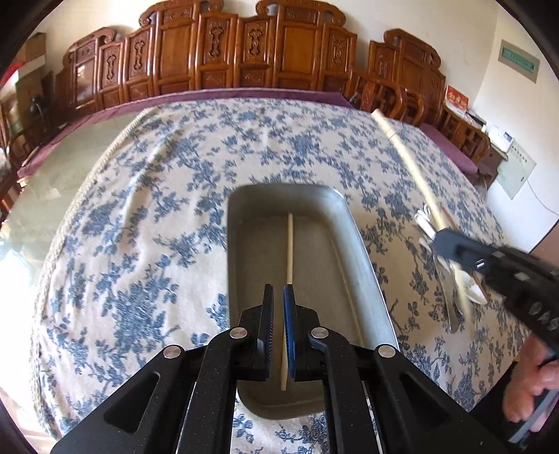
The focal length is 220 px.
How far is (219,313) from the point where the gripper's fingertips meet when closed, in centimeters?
8.8

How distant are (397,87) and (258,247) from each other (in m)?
0.89

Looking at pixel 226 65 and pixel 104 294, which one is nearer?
pixel 104 294

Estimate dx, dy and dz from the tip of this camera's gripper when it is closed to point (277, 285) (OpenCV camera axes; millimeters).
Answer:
(-1, 13, 80)

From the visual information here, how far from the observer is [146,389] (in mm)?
48

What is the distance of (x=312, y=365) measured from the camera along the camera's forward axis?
0.219 feet

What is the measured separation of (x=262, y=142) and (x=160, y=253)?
0.27 meters

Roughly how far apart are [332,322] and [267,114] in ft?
1.58

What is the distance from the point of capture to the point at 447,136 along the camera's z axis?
107.2 cm

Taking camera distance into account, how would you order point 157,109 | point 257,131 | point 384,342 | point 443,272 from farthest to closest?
point 157,109 → point 257,131 → point 443,272 → point 384,342

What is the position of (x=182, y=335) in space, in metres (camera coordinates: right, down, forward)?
(-0.088, 0.090, 0.169)

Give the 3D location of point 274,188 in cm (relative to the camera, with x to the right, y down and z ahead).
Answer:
(-0.5, -5.3, 22.7)

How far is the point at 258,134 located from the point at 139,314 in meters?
0.37

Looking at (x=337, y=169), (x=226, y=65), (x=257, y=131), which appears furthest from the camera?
(x=226, y=65)

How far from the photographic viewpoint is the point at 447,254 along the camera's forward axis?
11.0cm

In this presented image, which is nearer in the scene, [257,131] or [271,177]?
[271,177]

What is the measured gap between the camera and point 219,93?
879 millimetres

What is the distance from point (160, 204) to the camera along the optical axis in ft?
0.85

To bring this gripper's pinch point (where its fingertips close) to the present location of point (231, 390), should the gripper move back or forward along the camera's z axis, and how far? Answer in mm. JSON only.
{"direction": "back", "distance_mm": 76}

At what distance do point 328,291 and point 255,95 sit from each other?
100.5cm

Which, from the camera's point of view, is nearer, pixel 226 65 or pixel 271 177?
pixel 271 177

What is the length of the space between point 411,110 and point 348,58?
54.2 cm

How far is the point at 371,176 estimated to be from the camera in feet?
1.16

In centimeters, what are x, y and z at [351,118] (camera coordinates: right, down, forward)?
(21.4, -35.1, 53.5)

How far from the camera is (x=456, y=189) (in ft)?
1.32

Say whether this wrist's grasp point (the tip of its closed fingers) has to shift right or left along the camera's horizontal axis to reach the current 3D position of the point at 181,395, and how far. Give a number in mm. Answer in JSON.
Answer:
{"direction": "left", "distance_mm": 33}

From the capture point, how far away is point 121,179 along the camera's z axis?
285 mm
